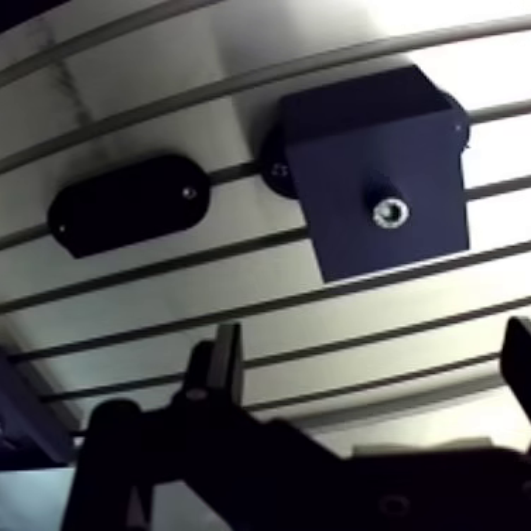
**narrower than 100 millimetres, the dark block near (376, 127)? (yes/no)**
Yes.

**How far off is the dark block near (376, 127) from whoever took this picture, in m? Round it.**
The dark block near (376, 127) is at a depth of 0.22 metres.

